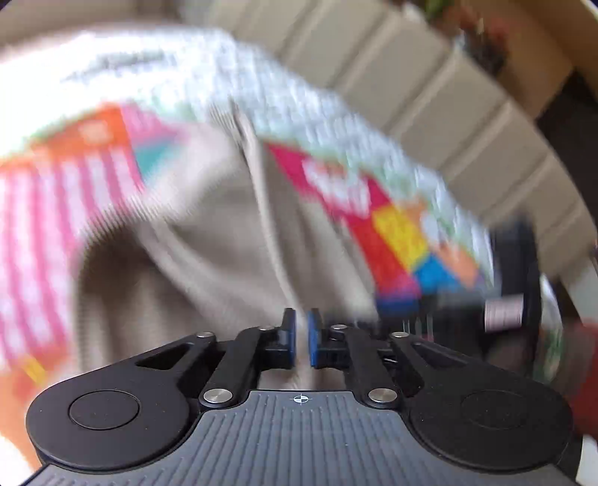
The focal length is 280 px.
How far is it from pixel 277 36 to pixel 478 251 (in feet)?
2.647

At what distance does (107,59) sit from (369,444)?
2.165 ft

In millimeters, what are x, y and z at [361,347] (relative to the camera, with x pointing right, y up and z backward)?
(21, -34, -88)

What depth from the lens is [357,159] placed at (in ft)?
1.730

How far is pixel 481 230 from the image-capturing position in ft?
2.118

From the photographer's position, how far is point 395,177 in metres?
0.560

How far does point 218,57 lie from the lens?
57.8 cm

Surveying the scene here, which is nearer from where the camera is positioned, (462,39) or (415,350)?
(415,350)

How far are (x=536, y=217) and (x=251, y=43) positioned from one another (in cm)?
101.0

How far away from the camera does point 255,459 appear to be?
0.041 meters

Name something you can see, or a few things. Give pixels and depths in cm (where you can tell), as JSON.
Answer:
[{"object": "padded beige headboard", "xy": [429, 97], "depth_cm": 59.2}, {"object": "shirt", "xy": [209, 246]}]

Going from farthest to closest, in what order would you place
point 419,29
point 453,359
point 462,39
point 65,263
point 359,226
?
point 462,39
point 419,29
point 359,226
point 65,263
point 453,359

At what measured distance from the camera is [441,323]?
175mm

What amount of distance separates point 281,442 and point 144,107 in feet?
1.491

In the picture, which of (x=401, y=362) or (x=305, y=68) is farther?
(x=305, y=68)

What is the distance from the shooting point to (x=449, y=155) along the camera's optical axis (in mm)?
643

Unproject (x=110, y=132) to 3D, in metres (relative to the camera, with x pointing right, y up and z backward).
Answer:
(-0.245, 0.148, -0.280)

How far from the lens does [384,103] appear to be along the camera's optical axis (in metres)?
0.655
